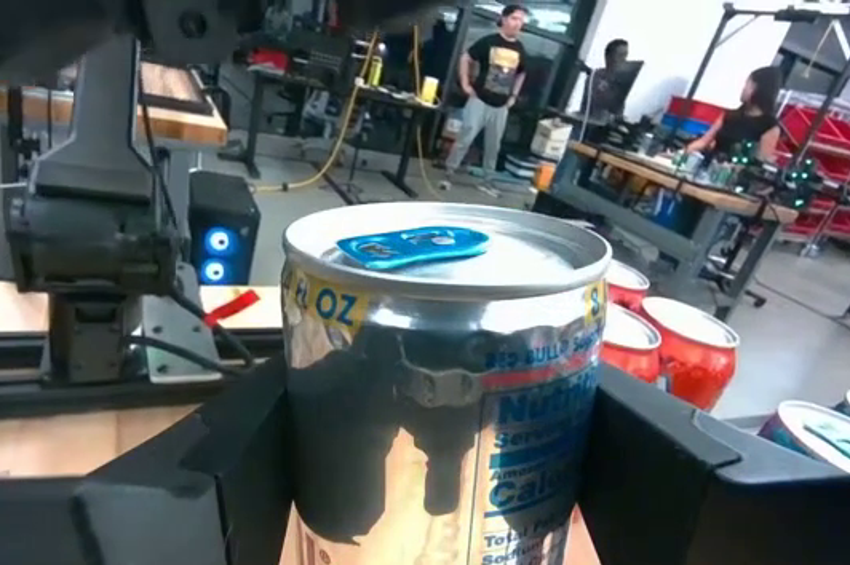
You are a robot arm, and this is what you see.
1. From the camera's view, the space between the can at x=444, y=348 and the blue canned beverage at x=817, y=431 lies on which side of the blue canned beverage at x=817, y=431, left or right?
Left
2. Swiping the blue canned beverage at x=817, y=431 away from the gripper: left or right, from the camera's view?
Right
3. Suppose a depth-based mist overlay is applied to the picture. Which of the blue canned beverage at x=817, y=431 or the can at x=444, y=348 would be hidden less by the mist?
The can
